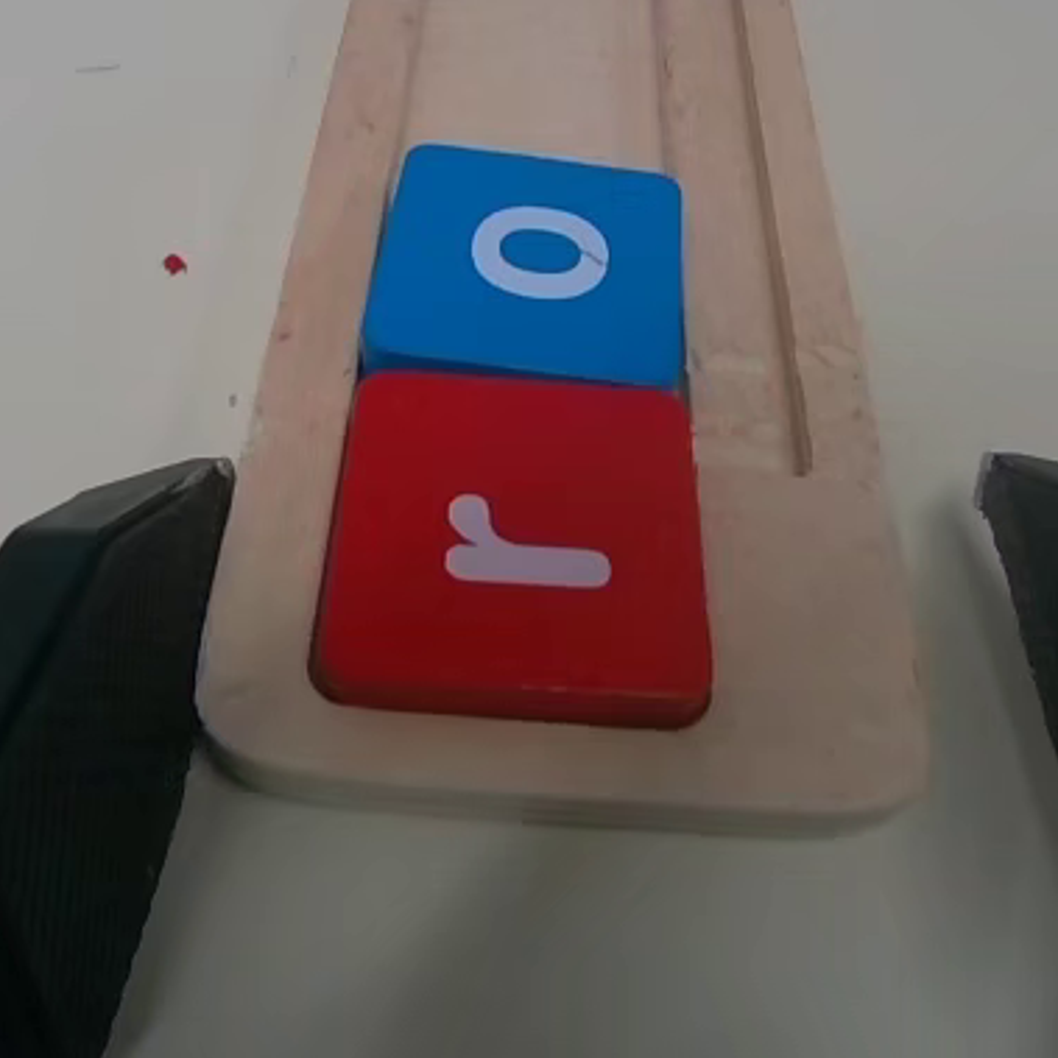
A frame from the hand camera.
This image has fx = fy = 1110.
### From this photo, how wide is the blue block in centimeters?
approximately 3.0 cm

